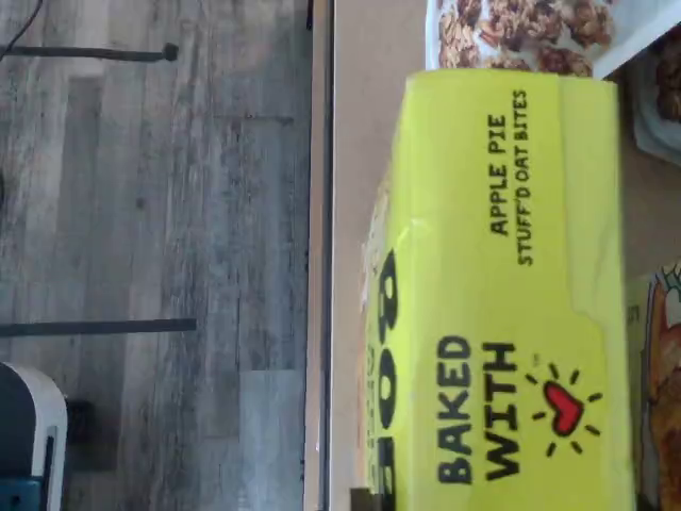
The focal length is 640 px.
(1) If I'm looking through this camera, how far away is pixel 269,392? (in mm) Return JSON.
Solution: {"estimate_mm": 974}
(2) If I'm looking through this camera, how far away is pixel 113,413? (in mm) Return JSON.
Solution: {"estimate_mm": 947}
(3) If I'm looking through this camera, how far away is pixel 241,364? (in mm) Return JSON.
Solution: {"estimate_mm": 980}
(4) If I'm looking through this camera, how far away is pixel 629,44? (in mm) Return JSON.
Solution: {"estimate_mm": 202}
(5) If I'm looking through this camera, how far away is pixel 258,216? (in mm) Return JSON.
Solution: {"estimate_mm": 1039}
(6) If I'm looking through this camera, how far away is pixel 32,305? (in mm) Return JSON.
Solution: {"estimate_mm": 977}
